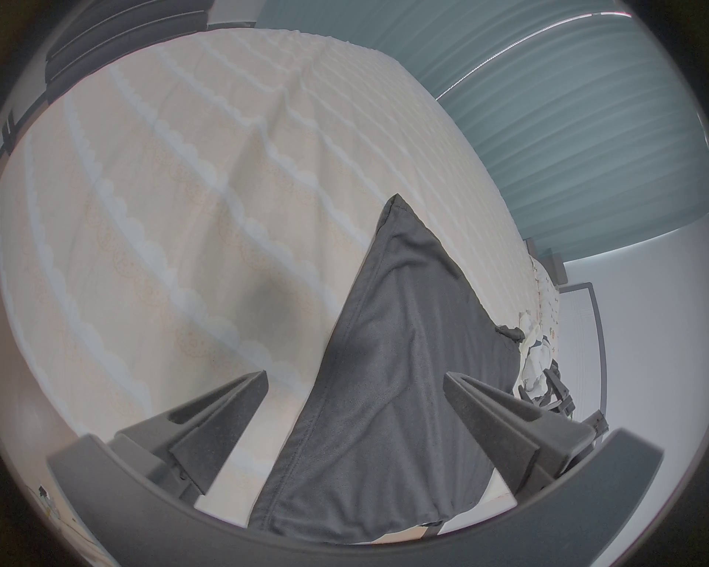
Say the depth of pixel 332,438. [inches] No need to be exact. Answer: Around 5 inches.
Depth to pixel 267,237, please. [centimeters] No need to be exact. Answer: Around 15 centimeters.
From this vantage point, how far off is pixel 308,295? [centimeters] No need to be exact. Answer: Around 16 centimeters.
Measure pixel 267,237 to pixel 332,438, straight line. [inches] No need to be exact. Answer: Around 7 inches.
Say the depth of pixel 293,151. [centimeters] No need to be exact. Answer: Around 17 centimeters.
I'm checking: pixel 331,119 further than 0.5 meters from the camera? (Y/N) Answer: N.
